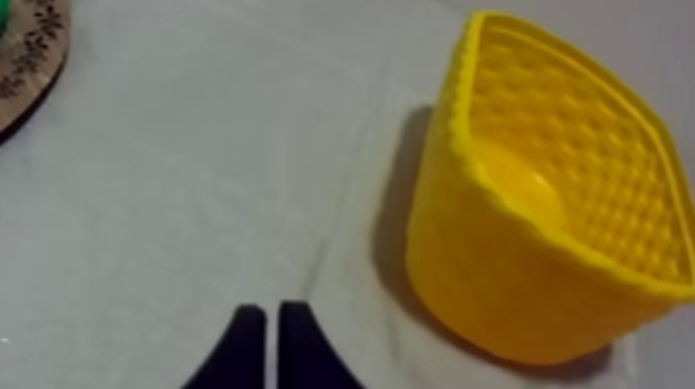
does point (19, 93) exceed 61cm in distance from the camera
Nope

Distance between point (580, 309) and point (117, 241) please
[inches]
9.6in

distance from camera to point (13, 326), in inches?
9.9in

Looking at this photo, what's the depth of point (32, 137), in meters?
0.327m

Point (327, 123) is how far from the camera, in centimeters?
43.8cm

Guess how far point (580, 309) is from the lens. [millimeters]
293mm

